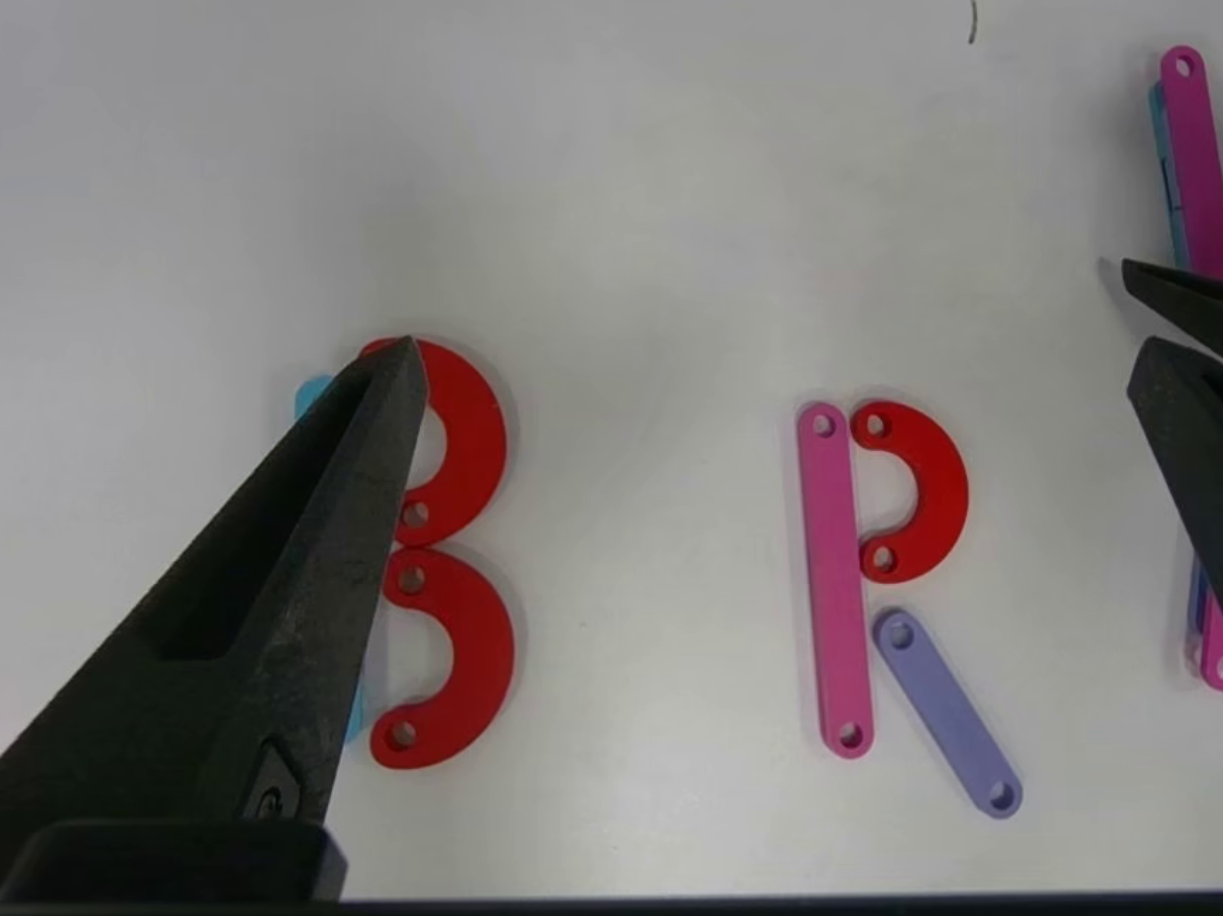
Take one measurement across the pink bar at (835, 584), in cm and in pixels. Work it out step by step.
Physical size ≈ 13.2 cm
Opposite edges: (821, 403), (849, 758)
Size in the image = √((849 − 821)² + (758 − 403)²) = 356 px
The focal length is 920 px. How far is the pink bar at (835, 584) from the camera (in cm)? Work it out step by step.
Depth = focal length × physical size ÷ size in the image = 920 × 13.2 ÷ 356 = 34.1 cm
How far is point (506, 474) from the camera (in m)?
0.33
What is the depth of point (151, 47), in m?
0.32
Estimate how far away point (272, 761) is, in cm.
7.8
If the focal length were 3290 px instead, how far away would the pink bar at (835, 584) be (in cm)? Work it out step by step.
Depth = focal length × physical size ÷ size in the image = 3290 × 13.2 ÷ 356 = 122.0 cm
